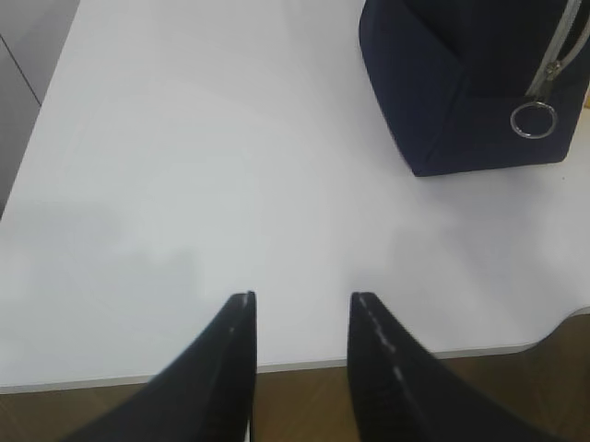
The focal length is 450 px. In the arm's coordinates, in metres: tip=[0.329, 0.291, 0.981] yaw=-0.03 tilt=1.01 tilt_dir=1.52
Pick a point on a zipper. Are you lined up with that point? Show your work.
Zipper: at (551, 66)
Spot straight below the gripper: below the picture
Gap right in the picture ≈ 0.174 m
Gap up in the picture ≈ 0.220 m
Picture right, in the arm's axes = (cos(yaw), sin(yaw)) = (cos(-0.03), sin(-0.03)) = (1.000, -0.030)
Picture up, in the arm's axes = (-sin(yaw), cos(yaw)) = (0.030, 1.000)
Move = gap right × picture right + gap up × picture up = 0.174 × (1.000, -0.030) + 0.220 × (0.030, 1.000) = (0.181, 0.215) m
Goal = tip + move = (0.329, 0.291) + (0.181, 0.215) = (0.510, 0.506) m
Distance to move = √(0.181² + 0.215²) = 0.281 m
Lined up (within 0.02 m)? 0.281 ≥ 0.02, so no
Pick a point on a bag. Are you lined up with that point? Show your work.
Bag: at (480, 80)
Spot straight below the gripper: below the picture
Gap right in the picture ≈ 0.130 m
Gap up in the picture ≈ 0.218 m
Picture right, in the arm's axes = (cos(yaw), sin(yaw)) = (cos(-0.03), sin(-0.03)) = (1.000, -0.030)
Picture up, in the arm's axes = (-sin(yaw), cos(yaw)) = (0.030, 1.000)
Move = gap right × picture right + gap up × picture up = 0.130 × (1.000, -0.030) + 0.218 × (0.030, 1.000) = (0.137, 0.214) m
Goal = tip + move = (0.329, 0.291) + (0.137, 0.214) = (0.466, 0.505) m
Distance to move = √(0.137² + 0.214²) = 0.254 m
Lined up (within 0.02 m)? 0.254 ≥ 0.02, so no
